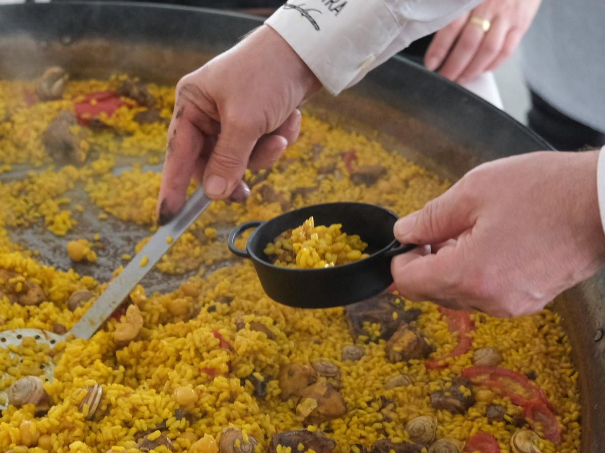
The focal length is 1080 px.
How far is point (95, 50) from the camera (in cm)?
134.7
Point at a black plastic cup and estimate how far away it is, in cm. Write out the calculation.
Location: (331, 277)
Opposite edges: (228, 248), (413, 246)
Span in pixels = sqrt((413 - 228)**2 + (248 - 246)**2) = 185 px
Real span ~ 15.3 cm
Distance from the camera = focal length * real span / span in pixels = 1080 * 15.3 / 185 = 89.3 cm
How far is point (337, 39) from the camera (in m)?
0.954
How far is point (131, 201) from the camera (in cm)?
118.6
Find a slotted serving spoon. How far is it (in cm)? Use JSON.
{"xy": [94, 310], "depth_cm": 100.6}
